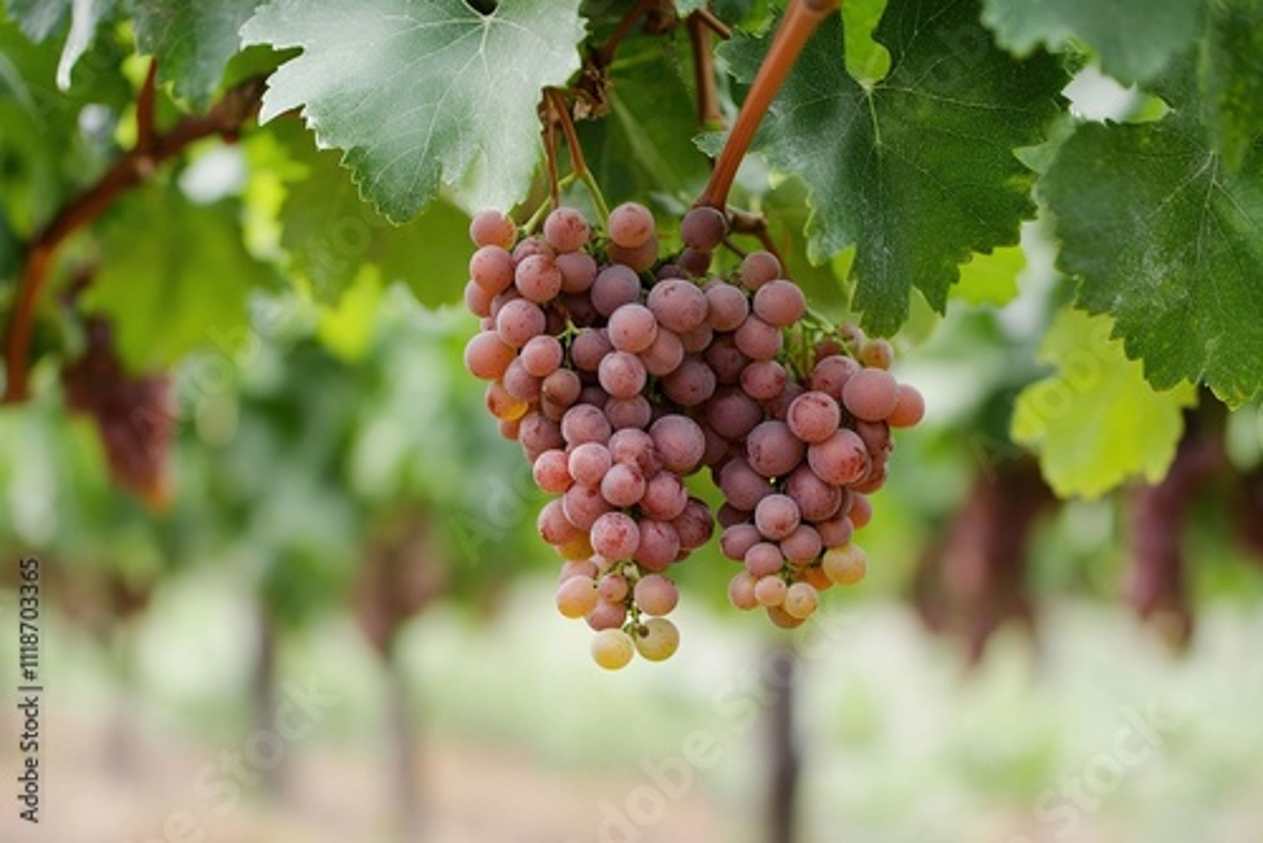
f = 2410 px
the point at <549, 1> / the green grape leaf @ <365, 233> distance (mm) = 361
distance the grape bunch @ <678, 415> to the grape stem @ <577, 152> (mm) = 101
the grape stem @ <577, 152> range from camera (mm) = 818
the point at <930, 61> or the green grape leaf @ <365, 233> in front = point at <930, 61>
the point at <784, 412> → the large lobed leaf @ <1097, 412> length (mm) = 397
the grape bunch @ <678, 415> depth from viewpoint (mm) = 787
